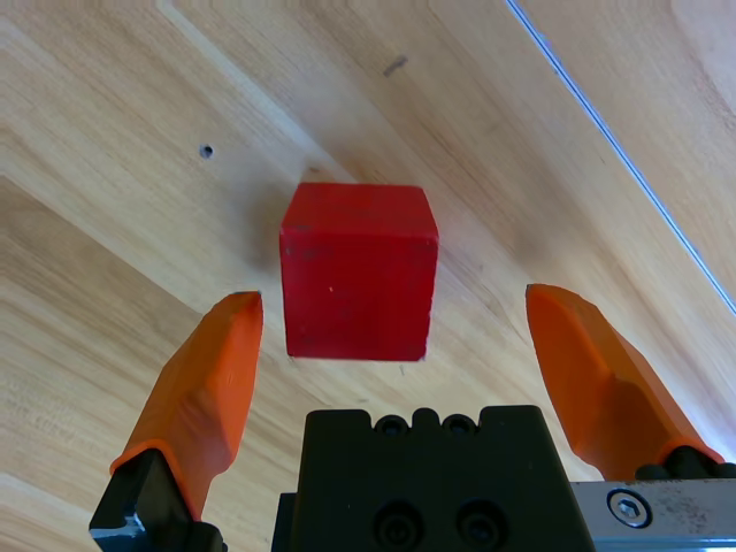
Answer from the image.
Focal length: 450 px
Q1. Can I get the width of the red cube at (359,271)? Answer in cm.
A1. 3.9

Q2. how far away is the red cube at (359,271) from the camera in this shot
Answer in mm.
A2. 116

